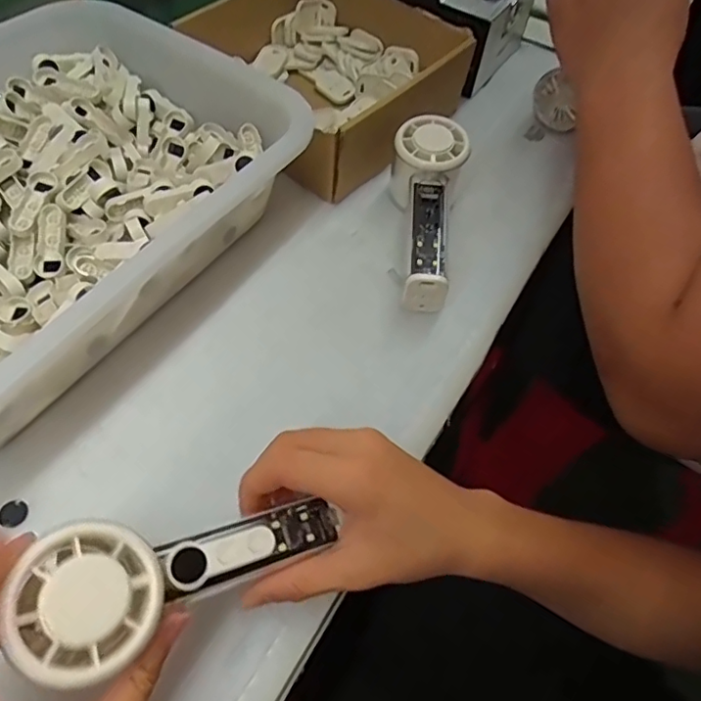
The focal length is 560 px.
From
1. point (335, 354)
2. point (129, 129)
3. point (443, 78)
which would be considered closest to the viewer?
point (335, 354)

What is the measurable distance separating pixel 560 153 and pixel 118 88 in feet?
1.25

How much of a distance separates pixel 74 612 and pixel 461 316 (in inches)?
11.84

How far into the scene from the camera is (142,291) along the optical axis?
0.35 metres

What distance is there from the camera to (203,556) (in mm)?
249

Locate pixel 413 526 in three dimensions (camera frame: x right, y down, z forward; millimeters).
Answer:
(30, 85, 273)

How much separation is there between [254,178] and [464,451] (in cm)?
72.0

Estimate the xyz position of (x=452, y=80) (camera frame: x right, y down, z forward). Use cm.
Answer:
(9.3, -24.6, 51.1)

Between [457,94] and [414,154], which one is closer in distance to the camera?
[414,154]

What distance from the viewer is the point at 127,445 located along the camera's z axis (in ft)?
1.12

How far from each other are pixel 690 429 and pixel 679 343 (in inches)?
2.04

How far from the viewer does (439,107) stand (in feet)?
1.72

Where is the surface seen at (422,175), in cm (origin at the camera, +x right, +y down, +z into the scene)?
(5.4, -13.1, 41.9)

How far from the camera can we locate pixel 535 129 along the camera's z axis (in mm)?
519

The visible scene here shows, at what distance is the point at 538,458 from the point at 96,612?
84.9 cm

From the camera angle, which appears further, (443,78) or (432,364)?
(443,78)

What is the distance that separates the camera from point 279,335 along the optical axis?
0.39m

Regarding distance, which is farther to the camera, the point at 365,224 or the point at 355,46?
the point at 355,46

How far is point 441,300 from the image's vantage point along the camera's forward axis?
15.51 inches

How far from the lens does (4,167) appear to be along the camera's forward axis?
1.253ft

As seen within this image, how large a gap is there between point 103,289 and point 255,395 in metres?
0.11

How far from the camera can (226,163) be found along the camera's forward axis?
39.9 centimetres

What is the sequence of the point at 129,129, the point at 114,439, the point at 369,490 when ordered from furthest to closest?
1. the point at 129,129
2. the point at 114,439
3. the point at 369,490
